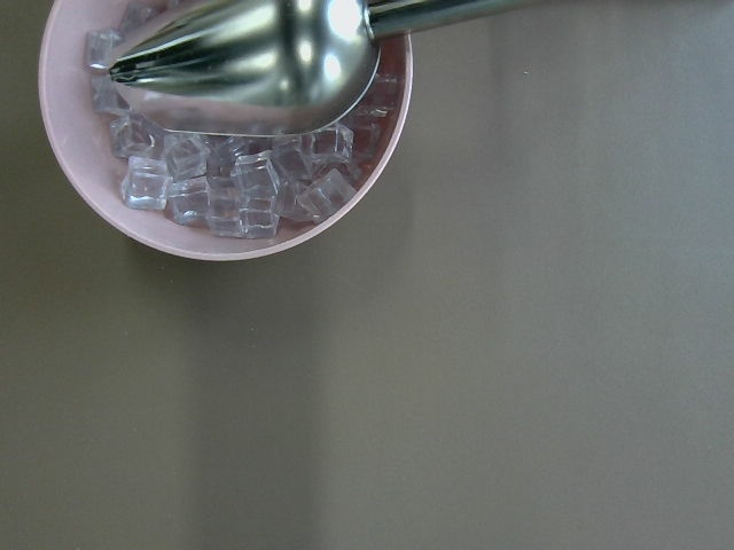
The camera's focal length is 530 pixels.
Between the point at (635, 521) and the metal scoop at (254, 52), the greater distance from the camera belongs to the point at (635, 521).
